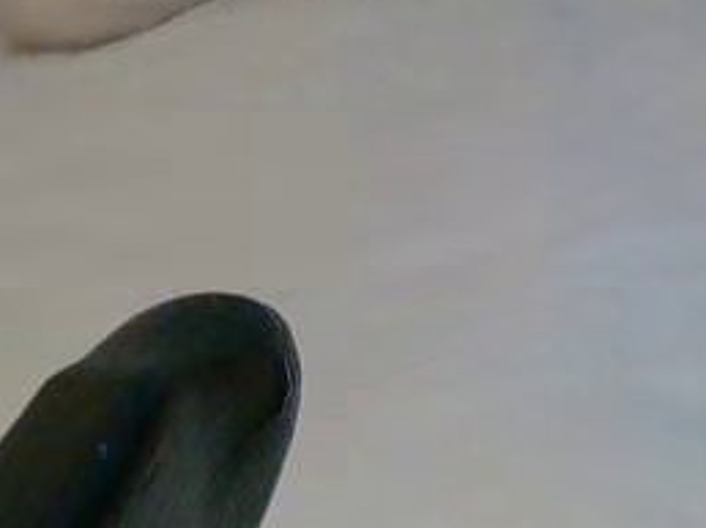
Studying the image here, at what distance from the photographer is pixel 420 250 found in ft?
2.049

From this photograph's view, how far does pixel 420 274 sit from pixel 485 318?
0.213 feet

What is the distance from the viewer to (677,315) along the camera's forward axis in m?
0.502

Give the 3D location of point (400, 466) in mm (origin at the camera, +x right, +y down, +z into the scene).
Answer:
(21, 85, 470)

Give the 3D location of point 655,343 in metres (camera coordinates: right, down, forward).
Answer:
(0.136, 0.037, 0.489)

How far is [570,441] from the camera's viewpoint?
450 millimetres

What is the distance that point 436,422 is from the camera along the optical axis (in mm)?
487

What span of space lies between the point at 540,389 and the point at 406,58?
1.524 feet

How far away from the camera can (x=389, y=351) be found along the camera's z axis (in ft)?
1.791

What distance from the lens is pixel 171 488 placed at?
8.0 centimetres

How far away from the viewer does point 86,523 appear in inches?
2.74

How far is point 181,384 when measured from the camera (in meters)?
0.084

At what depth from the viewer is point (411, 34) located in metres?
0.940

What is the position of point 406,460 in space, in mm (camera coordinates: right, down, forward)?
(24, 83, 471)
